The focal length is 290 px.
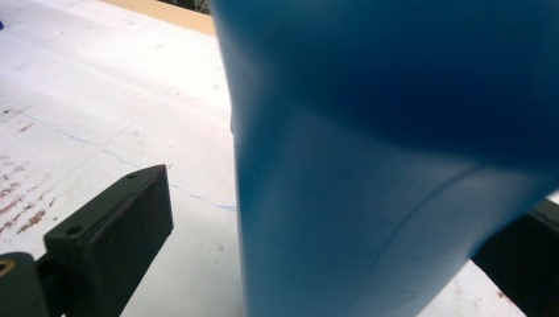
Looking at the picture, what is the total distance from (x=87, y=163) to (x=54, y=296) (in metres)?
0.181

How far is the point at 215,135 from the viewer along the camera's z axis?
23.7 centimetres

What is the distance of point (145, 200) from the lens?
0.077m

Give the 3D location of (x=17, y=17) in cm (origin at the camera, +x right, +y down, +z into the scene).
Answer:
(-32.2, -17.3, 35.2)

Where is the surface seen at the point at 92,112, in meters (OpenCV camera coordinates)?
(-0.160, -0.039, 0.245)

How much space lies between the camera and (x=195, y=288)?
154 mm

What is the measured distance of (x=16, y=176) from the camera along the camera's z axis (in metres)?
0.194

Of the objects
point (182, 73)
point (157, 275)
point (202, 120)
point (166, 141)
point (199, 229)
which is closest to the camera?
point (157, 275)

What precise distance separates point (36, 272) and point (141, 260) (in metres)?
0.025

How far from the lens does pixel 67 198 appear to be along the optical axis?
186 millimetres

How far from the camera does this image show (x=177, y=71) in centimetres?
29.7

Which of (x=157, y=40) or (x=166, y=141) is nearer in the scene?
(x=166, y=141)

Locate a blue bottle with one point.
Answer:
(384, 164)

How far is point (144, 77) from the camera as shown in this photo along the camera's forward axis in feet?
0.939

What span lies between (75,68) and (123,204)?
0.972ft

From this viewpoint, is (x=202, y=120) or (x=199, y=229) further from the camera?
(x=202, y=120)

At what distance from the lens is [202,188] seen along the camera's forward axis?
0.200 metres
